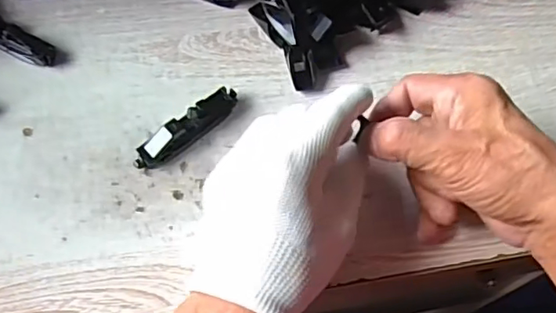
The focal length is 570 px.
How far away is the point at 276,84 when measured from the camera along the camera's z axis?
0.413 metres

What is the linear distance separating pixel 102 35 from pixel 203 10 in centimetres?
7.9

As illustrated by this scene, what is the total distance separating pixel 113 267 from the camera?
0.348 metres

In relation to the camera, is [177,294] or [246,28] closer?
[177,294]

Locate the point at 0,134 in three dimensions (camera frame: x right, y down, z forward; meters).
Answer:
(-0.187, -0.015, 0.382)

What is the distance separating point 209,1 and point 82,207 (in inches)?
7.31

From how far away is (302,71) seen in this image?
41.4 cm

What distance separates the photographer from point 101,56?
414 millimetres

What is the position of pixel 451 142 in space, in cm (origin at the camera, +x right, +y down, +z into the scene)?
(9.2, -0.7, 30.1)

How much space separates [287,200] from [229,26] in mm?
194

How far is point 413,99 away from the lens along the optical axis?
1.139ft

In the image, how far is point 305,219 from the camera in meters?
0.290

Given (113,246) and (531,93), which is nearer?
(113,246)

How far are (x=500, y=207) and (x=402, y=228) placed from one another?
8.4 cm

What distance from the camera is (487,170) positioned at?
0.971 feet

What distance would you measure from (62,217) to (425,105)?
0.237 m

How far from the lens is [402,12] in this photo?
17.48 inches

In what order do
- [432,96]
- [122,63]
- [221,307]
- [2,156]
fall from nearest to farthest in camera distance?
[221,307]
[432,96]
[2,156]
[122,63]

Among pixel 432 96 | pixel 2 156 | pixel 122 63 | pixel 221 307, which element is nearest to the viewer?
pixel 221 307

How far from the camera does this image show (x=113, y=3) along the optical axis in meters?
0.439

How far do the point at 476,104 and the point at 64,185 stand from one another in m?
0.260

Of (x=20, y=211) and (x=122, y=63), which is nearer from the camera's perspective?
(x=20, y=211)

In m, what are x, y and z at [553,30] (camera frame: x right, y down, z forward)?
(0.215, -0.099, 0.443)
